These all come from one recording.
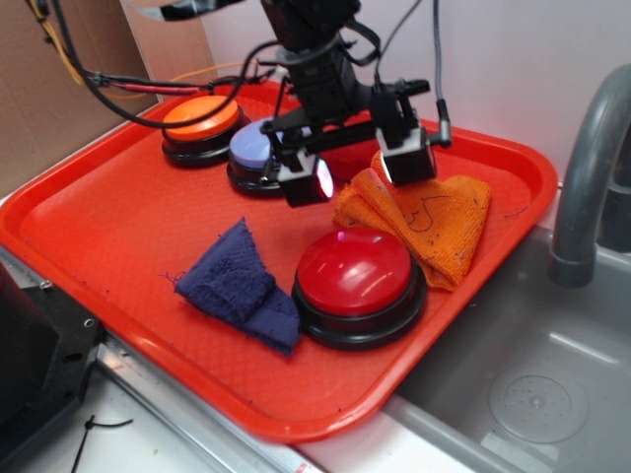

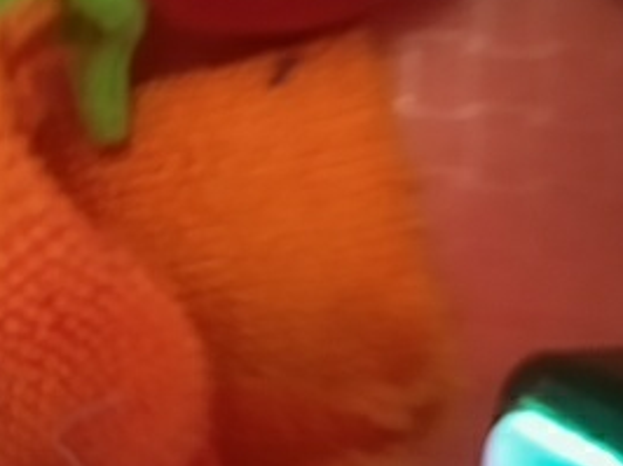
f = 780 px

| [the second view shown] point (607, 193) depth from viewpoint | 8.9 centimetres |
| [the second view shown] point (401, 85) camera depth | 8.9 centimetres |
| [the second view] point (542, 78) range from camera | 8.8 centimetres |
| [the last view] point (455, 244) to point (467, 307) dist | 0.7 centimetres |
